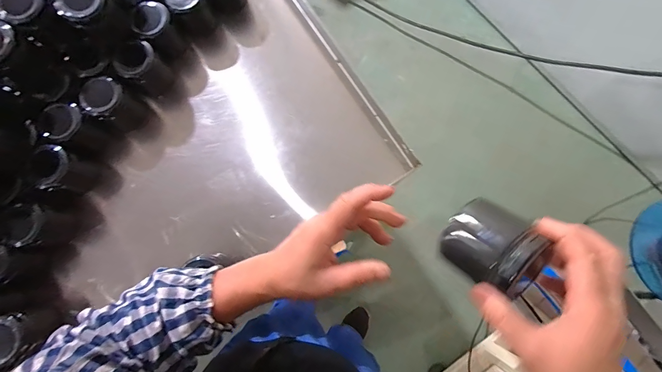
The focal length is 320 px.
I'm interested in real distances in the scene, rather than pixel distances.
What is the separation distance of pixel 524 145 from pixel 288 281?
1656mm

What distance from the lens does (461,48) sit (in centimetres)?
145.2

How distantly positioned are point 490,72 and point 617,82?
0.461 metres

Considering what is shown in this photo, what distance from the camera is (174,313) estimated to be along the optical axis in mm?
290

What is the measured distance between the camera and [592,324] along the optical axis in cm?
20.8

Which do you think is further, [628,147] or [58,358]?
[628,147]

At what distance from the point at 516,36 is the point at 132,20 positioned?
1443 mm

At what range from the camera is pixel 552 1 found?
1232 millimetres

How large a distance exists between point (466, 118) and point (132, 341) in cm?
163.1

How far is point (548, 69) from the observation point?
4.569 ft

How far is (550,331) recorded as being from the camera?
0.722 ft

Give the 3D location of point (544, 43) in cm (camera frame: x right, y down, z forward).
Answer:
(87.6, -58.5, 132.1)

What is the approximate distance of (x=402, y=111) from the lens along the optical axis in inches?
61.34

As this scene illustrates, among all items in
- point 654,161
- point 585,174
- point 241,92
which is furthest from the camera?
point 585,174

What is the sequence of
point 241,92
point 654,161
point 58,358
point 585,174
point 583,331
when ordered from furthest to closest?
point 585,174, point 654,161, point 241,92, point 58,358, point 583,331

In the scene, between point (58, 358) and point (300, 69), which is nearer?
point (58, 358)

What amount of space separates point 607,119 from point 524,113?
307mm

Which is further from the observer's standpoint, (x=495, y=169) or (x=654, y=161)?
(x=495, y=169)

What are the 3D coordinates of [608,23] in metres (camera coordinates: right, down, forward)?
(1.002, -0.589, 1.163)

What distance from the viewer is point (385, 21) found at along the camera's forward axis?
1453 mm

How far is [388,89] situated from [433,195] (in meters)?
0.656

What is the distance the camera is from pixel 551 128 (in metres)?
1.495

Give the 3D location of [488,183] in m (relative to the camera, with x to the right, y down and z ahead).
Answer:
(0.830, -0.012, 1.695)
